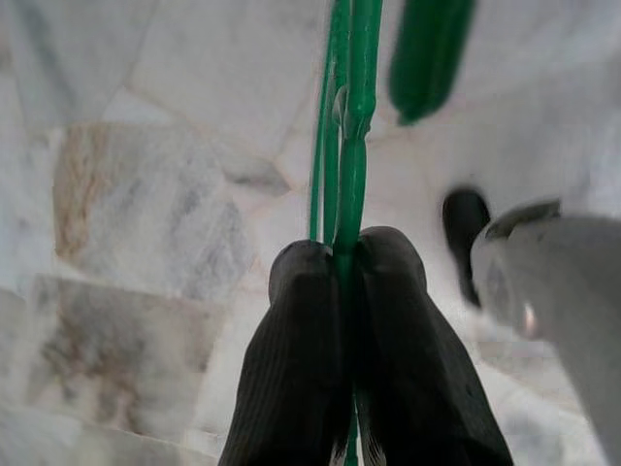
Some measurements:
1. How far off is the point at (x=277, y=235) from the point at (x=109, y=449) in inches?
25.7
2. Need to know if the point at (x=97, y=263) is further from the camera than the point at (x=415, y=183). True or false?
true
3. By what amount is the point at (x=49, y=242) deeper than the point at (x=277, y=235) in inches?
4.9
